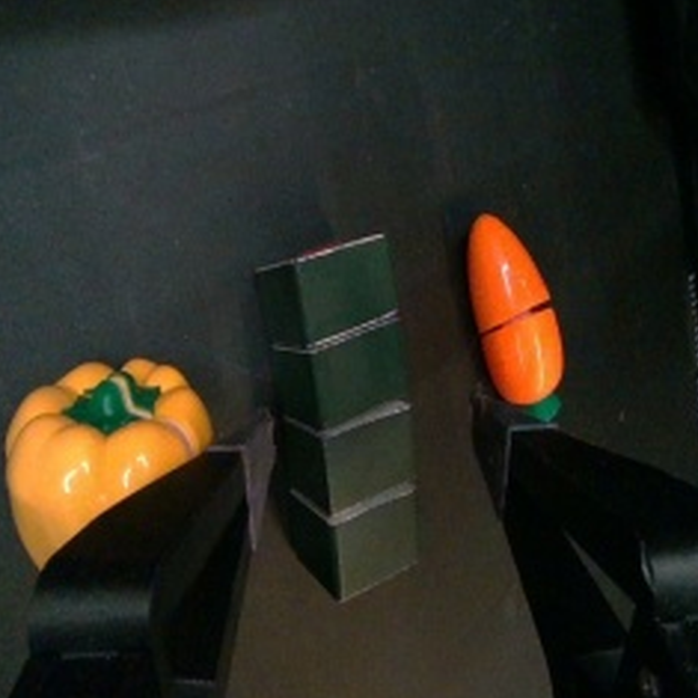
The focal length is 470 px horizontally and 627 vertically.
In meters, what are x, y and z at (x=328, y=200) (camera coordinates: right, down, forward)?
(-0.009, -0.047, 0.196)

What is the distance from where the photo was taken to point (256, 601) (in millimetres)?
186

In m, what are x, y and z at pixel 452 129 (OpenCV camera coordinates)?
(0.051, -0.081, 0.229)

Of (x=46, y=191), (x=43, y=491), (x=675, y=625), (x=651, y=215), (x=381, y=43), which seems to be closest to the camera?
(x=675, y=625)

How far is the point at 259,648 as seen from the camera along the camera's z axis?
18.7cm

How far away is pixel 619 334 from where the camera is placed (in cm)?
31.1

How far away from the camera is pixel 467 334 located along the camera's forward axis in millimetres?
240

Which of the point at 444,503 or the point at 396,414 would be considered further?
the point at 444,503

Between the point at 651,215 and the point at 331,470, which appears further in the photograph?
the point at 651,215

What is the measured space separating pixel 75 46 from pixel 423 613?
228mm

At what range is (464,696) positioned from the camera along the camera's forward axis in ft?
0.81

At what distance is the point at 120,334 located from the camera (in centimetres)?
15.7

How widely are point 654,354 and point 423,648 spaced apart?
0.787 feet

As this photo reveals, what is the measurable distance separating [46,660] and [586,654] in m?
0.10

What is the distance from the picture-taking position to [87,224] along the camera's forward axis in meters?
0.15

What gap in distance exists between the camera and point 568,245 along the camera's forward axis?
0.916 feet

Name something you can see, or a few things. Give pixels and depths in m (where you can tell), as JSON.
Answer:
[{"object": "squash", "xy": [102, 452]}, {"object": "sushi roll", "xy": [340, 411], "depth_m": 0.157}, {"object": "carrot", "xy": [509, 307], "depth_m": 0.217}]

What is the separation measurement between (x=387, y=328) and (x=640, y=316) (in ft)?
0.82
